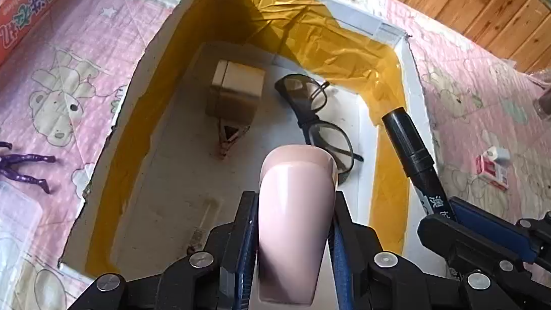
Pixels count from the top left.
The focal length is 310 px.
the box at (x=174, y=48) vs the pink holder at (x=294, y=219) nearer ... The pink holder
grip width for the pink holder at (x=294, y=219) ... 22 mm
